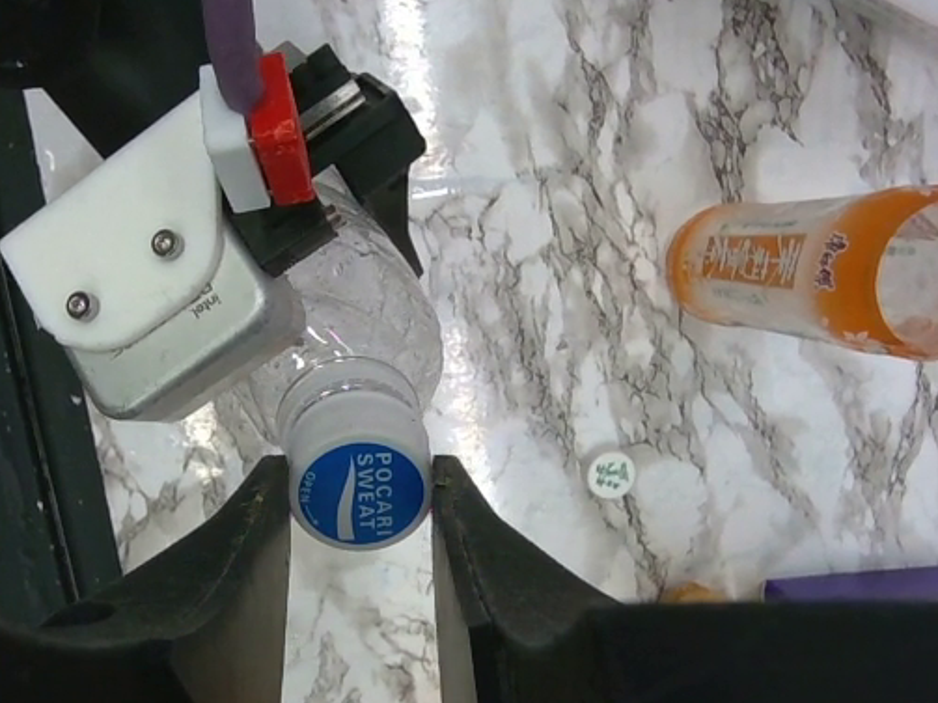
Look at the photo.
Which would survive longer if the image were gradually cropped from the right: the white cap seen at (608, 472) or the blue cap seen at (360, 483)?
the blue cap
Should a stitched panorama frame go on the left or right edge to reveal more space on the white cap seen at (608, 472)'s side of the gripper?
right
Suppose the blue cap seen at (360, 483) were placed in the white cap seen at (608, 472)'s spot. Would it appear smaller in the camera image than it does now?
yes
